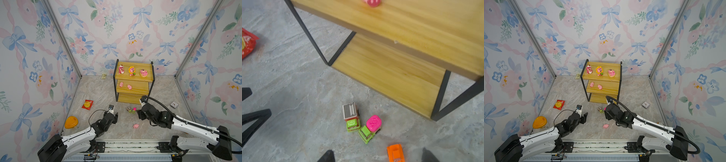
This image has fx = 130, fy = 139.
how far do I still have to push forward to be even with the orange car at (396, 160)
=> 8.5 cm forward.
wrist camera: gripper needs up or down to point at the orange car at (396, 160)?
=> Down from the camera's view.
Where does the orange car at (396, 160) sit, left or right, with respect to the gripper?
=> Pretty sure it's right.
